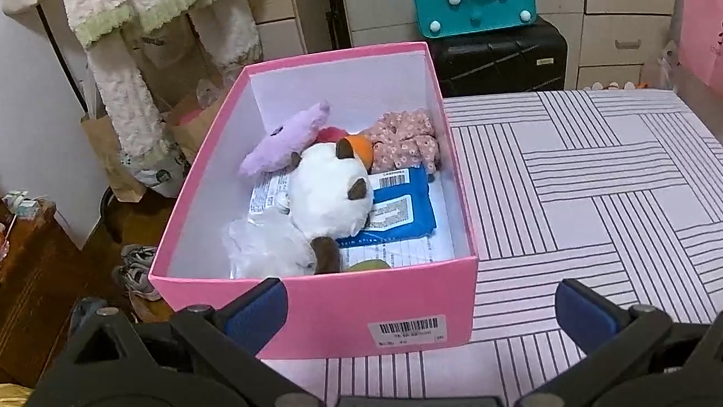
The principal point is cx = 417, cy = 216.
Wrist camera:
Find the blue packet in the camera frame (x right, y down, z forward) and report its coordinates in inches.
(-0.5, 1.0, 14.6)
